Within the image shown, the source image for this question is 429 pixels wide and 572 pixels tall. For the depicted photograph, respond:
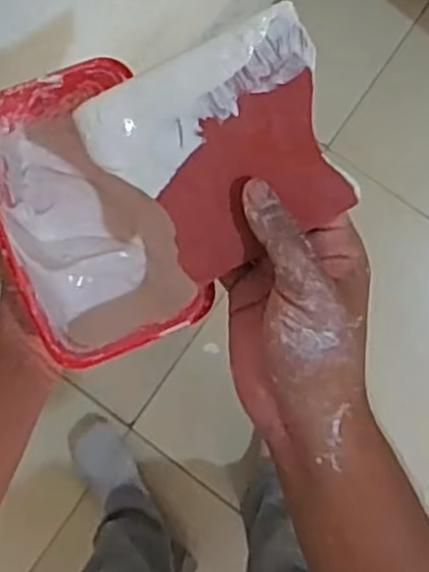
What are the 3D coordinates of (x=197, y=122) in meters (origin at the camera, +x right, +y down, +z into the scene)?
(-0.009, -0.083, 0.348)

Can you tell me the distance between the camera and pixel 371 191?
4.047ft

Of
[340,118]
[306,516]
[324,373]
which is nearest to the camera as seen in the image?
[324,373]

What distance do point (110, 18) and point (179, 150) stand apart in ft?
1.28

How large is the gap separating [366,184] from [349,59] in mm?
233

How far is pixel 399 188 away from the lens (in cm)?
130.2

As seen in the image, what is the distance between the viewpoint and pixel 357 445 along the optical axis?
35.1 centimetres

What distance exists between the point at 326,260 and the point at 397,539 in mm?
133

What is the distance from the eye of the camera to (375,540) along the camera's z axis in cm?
35.5

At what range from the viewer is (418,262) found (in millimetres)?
1267

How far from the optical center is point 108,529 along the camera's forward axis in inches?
46.95

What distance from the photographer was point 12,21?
22.00 inches

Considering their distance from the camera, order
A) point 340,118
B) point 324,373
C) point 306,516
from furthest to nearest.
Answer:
point 340,118, point 306,516, point 324,373

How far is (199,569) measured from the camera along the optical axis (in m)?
1.27

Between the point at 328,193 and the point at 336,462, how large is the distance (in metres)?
0.13

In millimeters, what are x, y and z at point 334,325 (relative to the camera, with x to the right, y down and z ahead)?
(55, 17, 331)

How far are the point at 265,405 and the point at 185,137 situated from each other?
13.7cm

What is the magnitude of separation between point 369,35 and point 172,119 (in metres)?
0.96

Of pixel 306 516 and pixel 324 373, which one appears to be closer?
pixel 324 373

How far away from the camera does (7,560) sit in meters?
1.36

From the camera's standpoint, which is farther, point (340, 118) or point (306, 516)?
point (340, 118)

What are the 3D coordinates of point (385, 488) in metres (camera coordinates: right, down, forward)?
(0.082, 0.093, 0.357)
